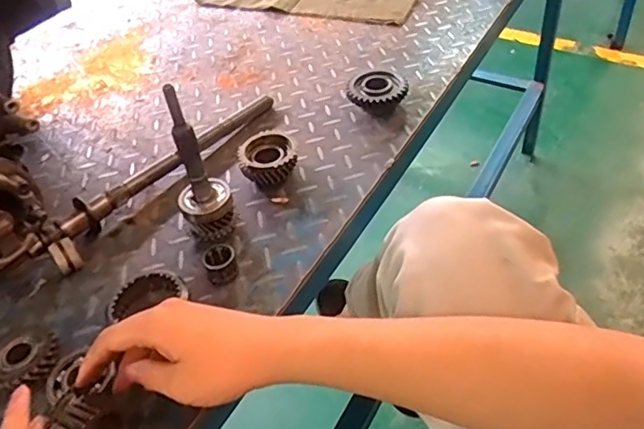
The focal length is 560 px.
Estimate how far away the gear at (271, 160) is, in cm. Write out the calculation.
Opposite edges: (237, 160), (297, 160)
Physical size ≈ 6.8 cm
Size in pixels = 297 − 237 = 60 px
Depth = focal length × physical size ÷ size in pixels = 560 × 6.8 ÷ 60 = 63.5 cm
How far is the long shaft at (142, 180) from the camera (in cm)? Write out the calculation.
Opposite edges: (58, 268), (265, 96)
Physical size ≈ 31.1 cm
Size in pixels = √((265 − 58)² + (268 − 96)²) = 269 px
Depth = focal length × physical size ÷ size in pixels = 560 × 31.1 ÷ 269 = 64.7 cm
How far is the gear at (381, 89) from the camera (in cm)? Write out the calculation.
Opposite edges: (346, 89), (408, 89)
Physical size ≈ 8.3 cm
Size in pixels = 408 − 346 = 62 px
Depth = focal length × physical size ÷ size in pixels = 560 × 8.3 ÷ 62 = 75.0 cm
